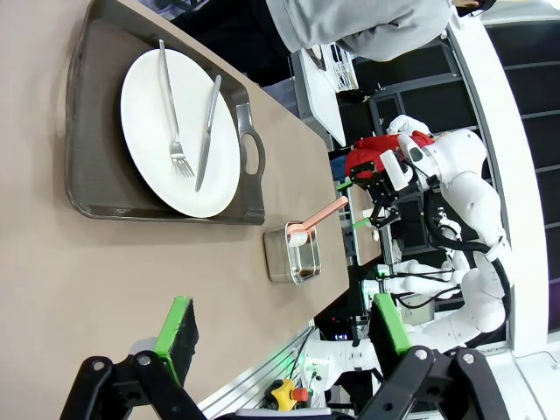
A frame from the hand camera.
**Question:** Which is the more faraway one, pixel (381, 96) or pixel (353, 274)?
**Answer:** pixel (381, 96)

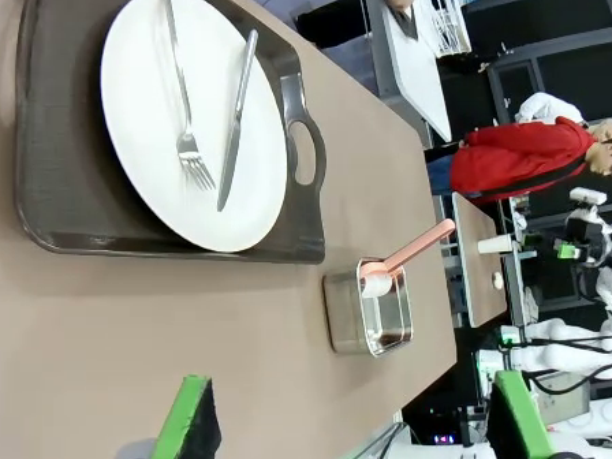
**Question:** Which is the more faraway one, pixel (268, 114) or pixel (4, 221)?
**Answer:** pixel (268, 114)

